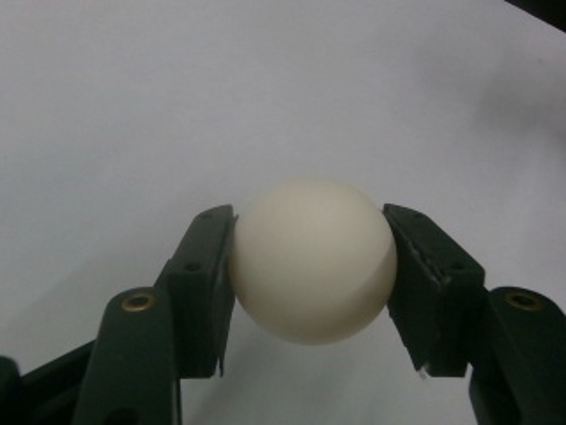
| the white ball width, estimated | 33 millimetres |
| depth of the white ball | 70 millimetres |
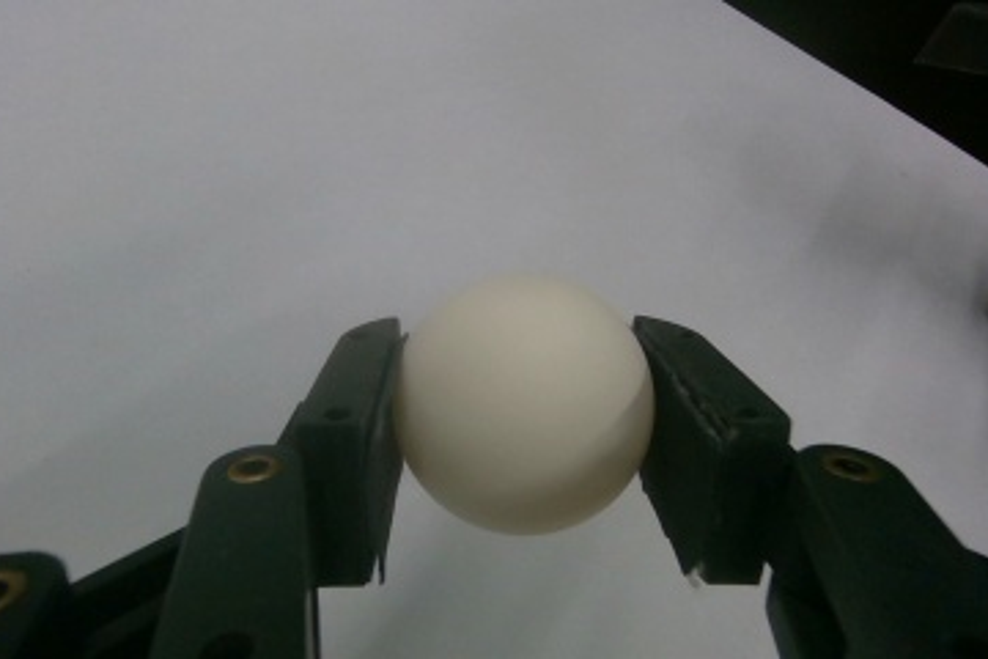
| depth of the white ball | 71 millimetres |
